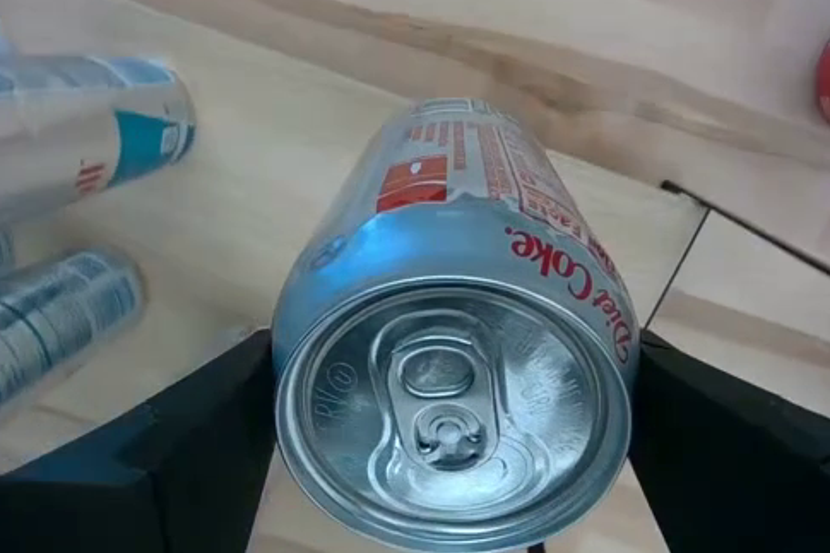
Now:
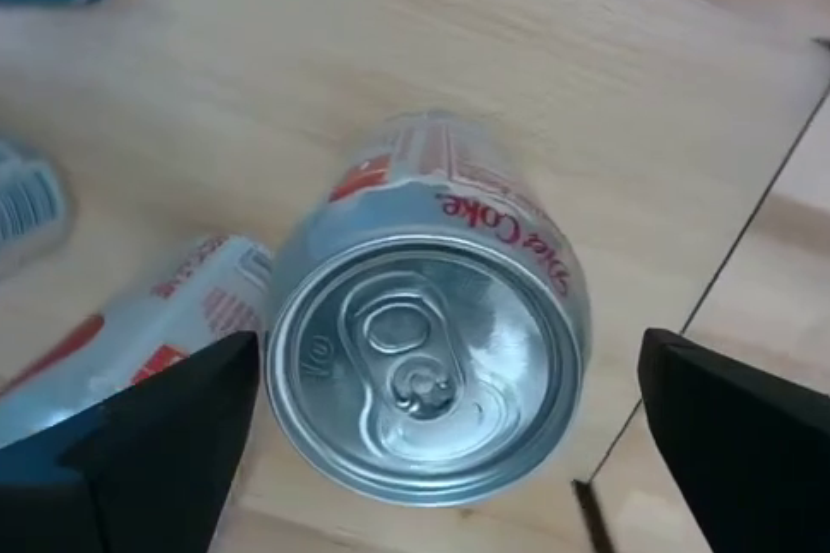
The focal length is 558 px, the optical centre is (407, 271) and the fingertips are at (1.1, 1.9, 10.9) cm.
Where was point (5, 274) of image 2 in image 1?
[99, 350]
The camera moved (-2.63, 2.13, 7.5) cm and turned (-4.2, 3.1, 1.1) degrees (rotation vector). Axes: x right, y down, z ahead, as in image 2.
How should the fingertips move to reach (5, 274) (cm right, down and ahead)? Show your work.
In image 1: (99, 350)
Lens distortion: small
With the camera's turn undone = (99, 350) rotated by (4.2, -3.1, -1.1) degrees = (62, 317)
Parallax in x = 62 − 5 = 57 px
Pixels from centre = 62 − 407 = -345 px
Depth = (focal length × move right − pixels from centre × move ahead) / parallax = (558 × (-2.63) − (-345) × 7.5) / 57 = (-1467.54 − (-2587.5)) / 57 = 1119.96 / 57 = 19.6 cm
Right of the camera ≈ -14.3 cm
Down from the camera ≈ 0.1 cm
Offset = (right, down, depth) − fingertips = (-14.3, 0.1, 19.6) − (1.1, 1.9, 10.9) = (-15.4, -1.8, 8.7) cm
Would closing now pinch that exact spot? no
